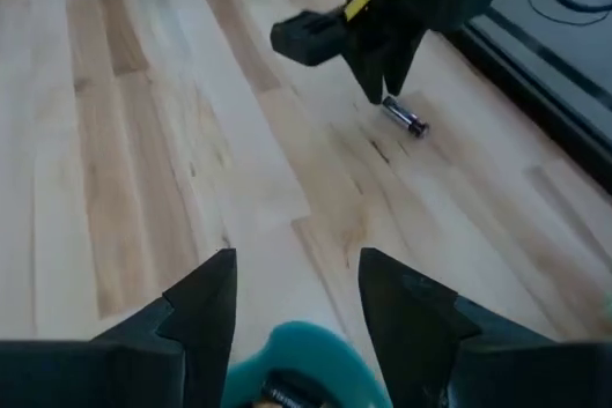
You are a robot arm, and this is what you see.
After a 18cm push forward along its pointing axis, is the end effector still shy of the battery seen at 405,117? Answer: yes
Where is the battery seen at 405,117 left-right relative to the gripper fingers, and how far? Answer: 0.121m to the right
